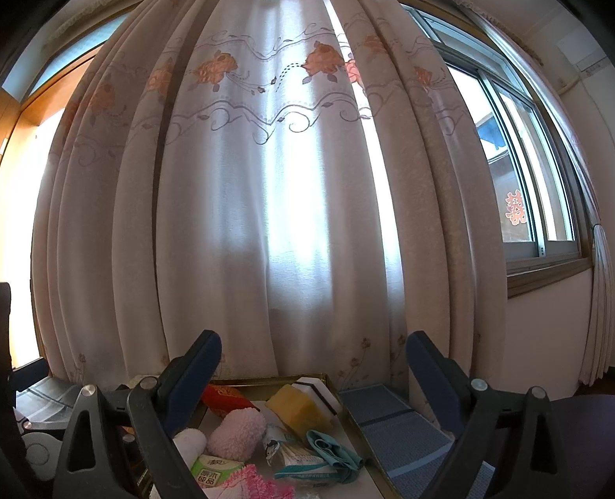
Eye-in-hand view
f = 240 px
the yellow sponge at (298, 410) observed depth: 21 cm
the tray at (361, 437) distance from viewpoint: 18 cm
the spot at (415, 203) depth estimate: 29 cm
